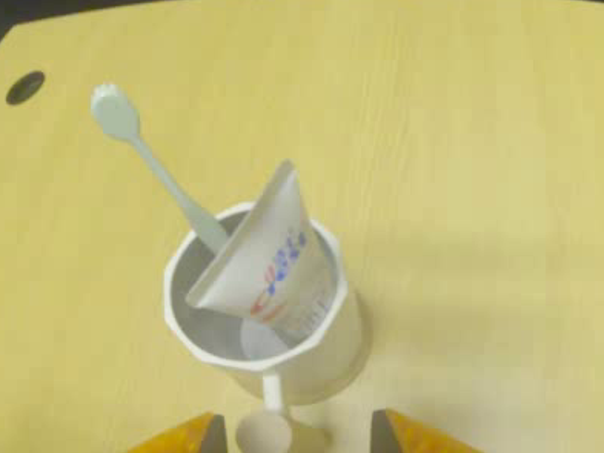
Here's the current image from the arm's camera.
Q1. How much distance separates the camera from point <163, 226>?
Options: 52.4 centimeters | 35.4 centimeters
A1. 35.4 centimeters

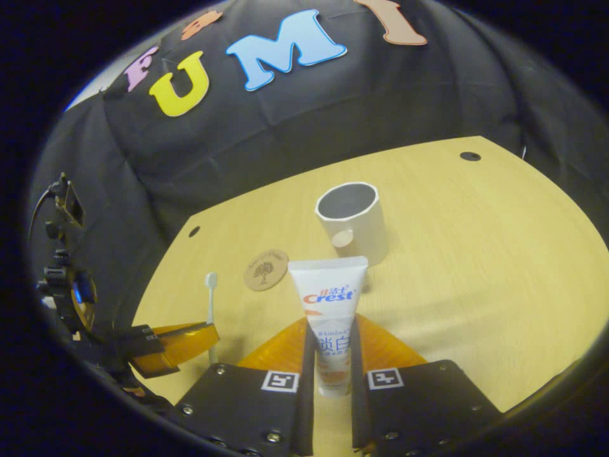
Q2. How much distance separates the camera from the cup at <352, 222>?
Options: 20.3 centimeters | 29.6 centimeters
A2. 20.3 centimeters

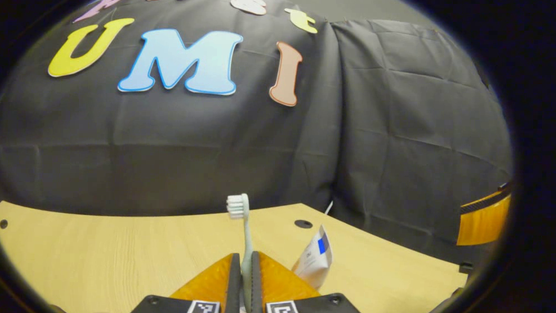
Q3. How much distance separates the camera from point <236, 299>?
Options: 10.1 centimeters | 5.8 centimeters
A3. 5.8 centimeters

